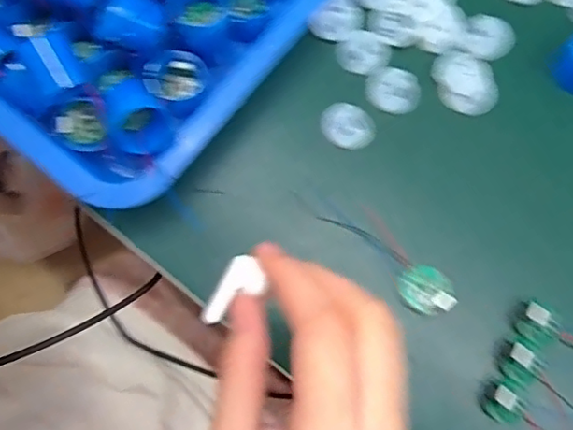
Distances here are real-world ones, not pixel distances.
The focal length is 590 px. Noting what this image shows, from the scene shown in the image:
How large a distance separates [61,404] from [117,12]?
0.953 ft

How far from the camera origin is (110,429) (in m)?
0.447

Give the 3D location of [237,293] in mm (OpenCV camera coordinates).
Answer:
(-18, 29, 220)

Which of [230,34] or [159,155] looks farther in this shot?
[230,34]

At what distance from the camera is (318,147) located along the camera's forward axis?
38.8cm

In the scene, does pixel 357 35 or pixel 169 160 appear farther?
pixel 357 35

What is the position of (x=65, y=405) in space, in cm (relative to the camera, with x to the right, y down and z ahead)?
(-16.6, 14.3, 44.3)

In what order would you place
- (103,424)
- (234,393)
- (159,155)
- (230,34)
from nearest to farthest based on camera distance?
(234,393) → (159,155) → (230,34) → (103,424)

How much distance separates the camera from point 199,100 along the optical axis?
0.330m

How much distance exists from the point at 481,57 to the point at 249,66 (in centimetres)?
14.4

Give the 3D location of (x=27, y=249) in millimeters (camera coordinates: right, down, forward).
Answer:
(-436, 57, 988)

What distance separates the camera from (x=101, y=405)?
1.495 ft

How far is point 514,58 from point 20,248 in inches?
33.90

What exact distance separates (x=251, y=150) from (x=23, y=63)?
142mm

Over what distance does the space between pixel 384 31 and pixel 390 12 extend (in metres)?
0.012

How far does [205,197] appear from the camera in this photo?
36.7cm

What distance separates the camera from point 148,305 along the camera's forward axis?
0.529 m

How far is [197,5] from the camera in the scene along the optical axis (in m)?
0.330

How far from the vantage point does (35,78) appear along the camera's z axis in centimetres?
32.6

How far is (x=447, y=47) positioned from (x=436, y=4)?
0.026 meters

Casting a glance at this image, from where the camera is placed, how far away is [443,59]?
14.19 inches

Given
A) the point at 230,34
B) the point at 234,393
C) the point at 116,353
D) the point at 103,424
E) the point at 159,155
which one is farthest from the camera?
the point at 116,353

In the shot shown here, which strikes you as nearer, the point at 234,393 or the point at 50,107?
the point at 234,393
